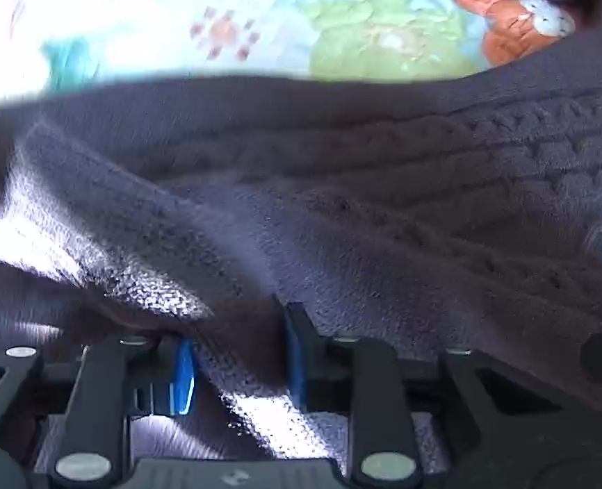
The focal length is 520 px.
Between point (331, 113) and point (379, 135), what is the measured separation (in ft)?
0.090

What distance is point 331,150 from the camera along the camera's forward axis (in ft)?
0.813

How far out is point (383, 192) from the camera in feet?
0.790

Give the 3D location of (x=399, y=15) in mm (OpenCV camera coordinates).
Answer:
(75, -163, 344)

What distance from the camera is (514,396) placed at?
83 millimetres

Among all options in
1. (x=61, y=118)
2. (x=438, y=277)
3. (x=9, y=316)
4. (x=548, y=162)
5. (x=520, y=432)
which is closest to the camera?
(x=520, y=432)

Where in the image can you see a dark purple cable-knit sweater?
(468, 183)

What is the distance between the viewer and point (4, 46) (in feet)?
0.843

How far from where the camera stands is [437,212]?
241 millimetres

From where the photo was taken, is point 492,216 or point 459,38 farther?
point 459,38

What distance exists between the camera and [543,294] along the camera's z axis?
0.687 feet

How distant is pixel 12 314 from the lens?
0.172 metres

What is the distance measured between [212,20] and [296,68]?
65 millimetres

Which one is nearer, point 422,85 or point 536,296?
point 536,296

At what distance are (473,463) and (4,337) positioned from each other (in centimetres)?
16.9

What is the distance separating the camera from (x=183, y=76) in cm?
24.8

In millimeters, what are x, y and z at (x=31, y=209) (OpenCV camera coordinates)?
(-82, -10, 142)

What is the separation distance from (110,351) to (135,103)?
0.175 meters
